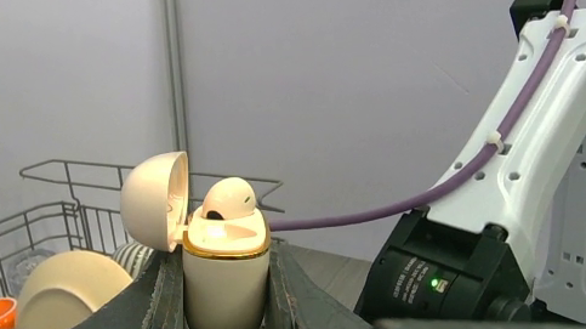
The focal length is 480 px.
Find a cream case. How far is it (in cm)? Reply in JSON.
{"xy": [225, 239], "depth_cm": 11.8}
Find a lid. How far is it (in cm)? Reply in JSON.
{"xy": [154, 192], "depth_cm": 12.4}
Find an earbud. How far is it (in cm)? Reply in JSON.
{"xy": [229, 200], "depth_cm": 13.4}
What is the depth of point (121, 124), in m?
0.95
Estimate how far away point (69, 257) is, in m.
0.45
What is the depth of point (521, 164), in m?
0.27
